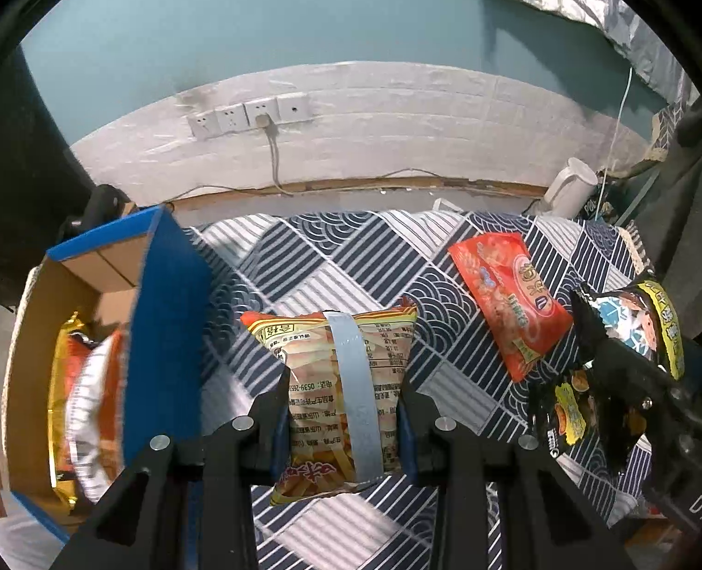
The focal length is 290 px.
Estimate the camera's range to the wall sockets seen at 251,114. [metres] I'd say 0.616 metres.
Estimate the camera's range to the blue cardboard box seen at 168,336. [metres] I'd say 0.187 metres.
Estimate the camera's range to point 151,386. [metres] I'd say 0.151 metres.
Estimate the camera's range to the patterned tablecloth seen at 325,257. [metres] I'd say 0.284 metres.
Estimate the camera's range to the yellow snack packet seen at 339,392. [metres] I'd say 0.084 metres.
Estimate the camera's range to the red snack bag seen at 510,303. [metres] I'd say 0.254 metres.
